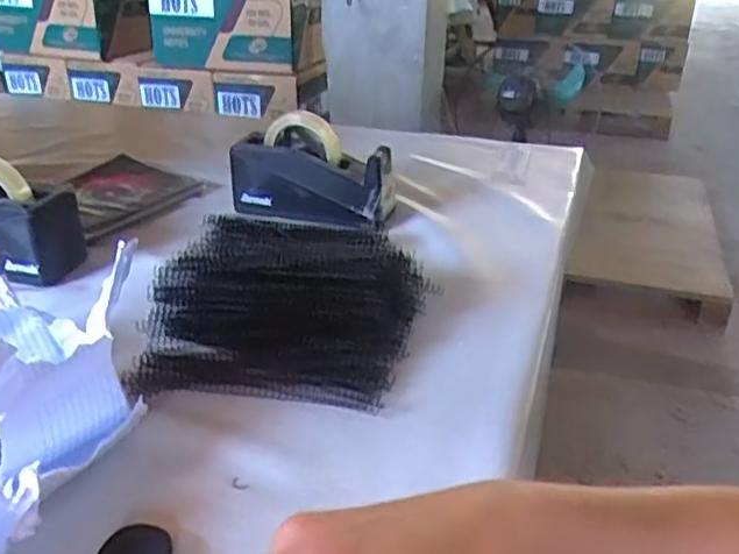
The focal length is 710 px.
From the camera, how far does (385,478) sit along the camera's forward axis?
50.3 cm

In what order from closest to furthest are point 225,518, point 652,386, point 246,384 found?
point 225,518 → point 246,384 → point 652,386

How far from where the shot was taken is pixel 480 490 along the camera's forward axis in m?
0.271

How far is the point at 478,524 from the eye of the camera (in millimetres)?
258

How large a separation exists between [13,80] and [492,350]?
189.6cm

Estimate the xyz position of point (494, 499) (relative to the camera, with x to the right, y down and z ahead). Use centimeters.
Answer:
(4.7, 8.4, 26.9)

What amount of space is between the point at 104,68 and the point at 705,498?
6.384 ft

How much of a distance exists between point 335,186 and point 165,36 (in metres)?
1.185

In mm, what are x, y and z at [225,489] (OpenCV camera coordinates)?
(-100, 147, 484)

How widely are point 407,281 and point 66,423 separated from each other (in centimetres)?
32.4

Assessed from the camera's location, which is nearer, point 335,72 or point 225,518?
point 225,518

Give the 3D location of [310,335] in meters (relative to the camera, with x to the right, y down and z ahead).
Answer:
(-0.051, 0.051, 0.604)

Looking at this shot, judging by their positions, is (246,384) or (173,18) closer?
(246,384)

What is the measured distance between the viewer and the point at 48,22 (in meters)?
1.863

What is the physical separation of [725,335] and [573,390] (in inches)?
24.19

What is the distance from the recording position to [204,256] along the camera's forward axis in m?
0.674

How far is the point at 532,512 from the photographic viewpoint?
0.269 metres

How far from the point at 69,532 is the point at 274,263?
0.942 feet

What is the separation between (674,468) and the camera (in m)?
1.716

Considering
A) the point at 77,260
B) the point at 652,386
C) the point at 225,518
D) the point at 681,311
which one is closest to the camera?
the point at 225,518

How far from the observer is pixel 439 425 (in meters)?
0.549

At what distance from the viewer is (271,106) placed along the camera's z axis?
5.804 feet

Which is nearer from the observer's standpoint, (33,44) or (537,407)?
(537,407)
